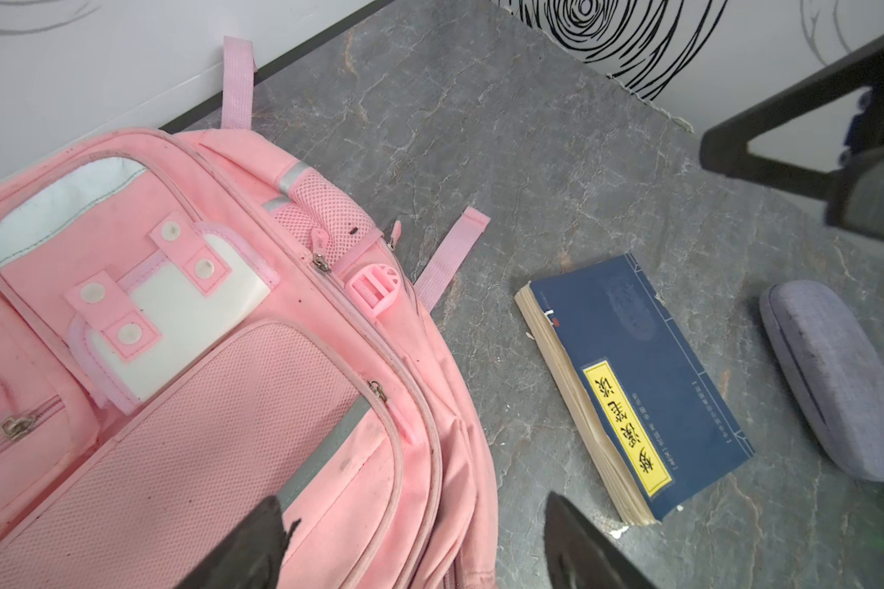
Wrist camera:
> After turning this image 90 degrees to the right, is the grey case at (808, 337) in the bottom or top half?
Bottom
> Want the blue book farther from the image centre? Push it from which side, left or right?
Left
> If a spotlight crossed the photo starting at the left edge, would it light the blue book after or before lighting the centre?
After
